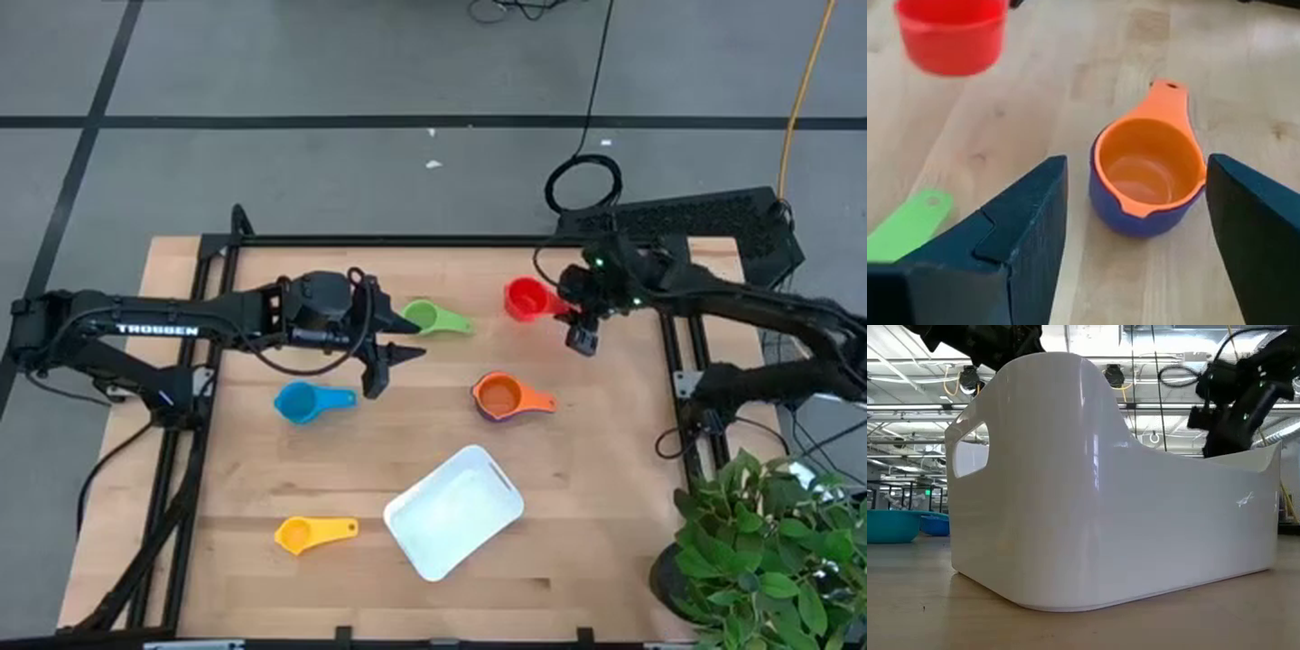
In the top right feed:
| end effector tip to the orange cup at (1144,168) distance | 0.247 m |
